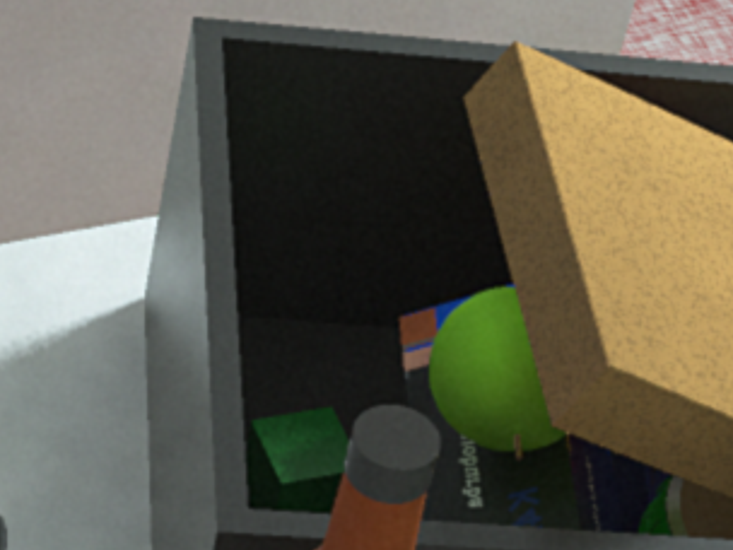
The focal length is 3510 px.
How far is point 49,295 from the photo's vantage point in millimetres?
1633

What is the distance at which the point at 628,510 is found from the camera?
159.0 centimetres

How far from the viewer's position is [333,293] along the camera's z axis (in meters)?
1.632

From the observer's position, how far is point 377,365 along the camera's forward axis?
1631mm

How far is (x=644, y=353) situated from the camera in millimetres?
1357

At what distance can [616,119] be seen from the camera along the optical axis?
1.479 metres

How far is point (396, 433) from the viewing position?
3.875 ft

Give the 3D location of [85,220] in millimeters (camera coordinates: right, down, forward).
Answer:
(-156, -30, 1956)

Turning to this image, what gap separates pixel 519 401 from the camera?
1.407 meters

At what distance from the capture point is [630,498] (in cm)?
159.6
